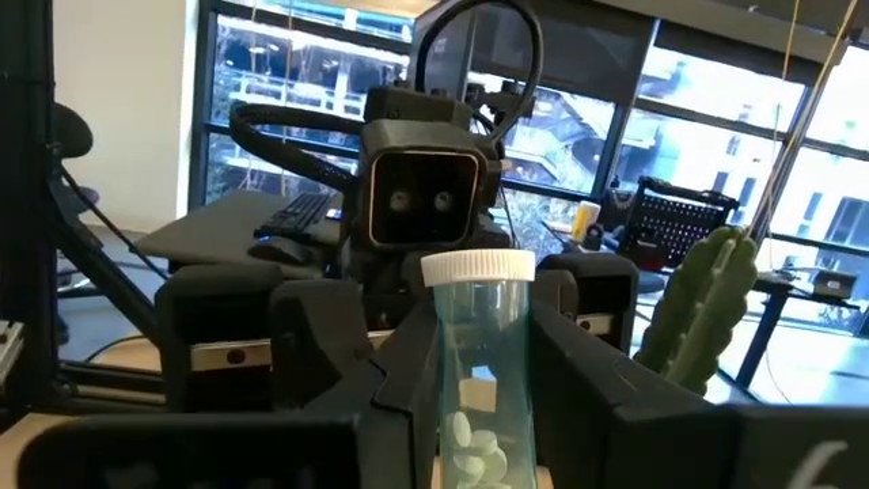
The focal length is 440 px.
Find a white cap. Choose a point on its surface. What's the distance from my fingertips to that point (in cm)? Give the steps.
Where the fingertips would meet: at (486, 319), depth ~ 10.9 cm
White cap: at (471, 265), depth ~ 10.2 cm
Ahead = object depth - fingertip depth = 10.2 - 10.9 = -0.7 cm
Right of the fingertips ~ -0.4 cm
Down from the fingertips ~ -1.4 cm
Total distance = sqrt(ahead**2 + right**2 + down**2) = sqrt((-0.7)**2 + (-0.4)**2 + (-1.4)**2) = 1.6 cm
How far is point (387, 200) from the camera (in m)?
0.18
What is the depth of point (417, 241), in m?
0.19
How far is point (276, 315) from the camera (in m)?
0.14
